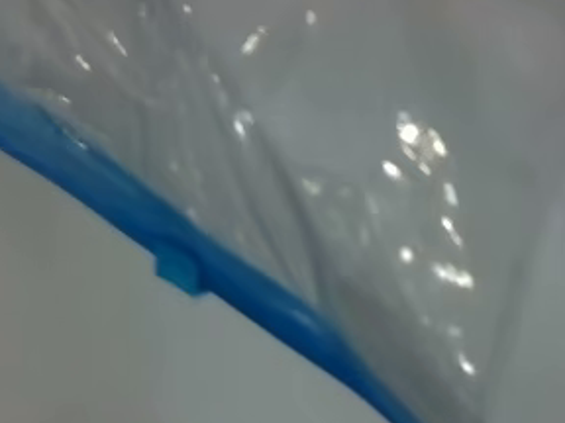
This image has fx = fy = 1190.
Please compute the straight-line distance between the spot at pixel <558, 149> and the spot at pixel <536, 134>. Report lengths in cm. around 0.4 cm
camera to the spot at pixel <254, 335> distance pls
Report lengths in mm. around 267 mm
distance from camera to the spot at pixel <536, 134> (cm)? around 18.7 cm
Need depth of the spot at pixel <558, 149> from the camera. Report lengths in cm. around 18.5 cm
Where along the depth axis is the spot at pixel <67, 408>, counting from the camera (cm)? around 35.4 cm
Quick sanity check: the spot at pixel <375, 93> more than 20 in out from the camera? no
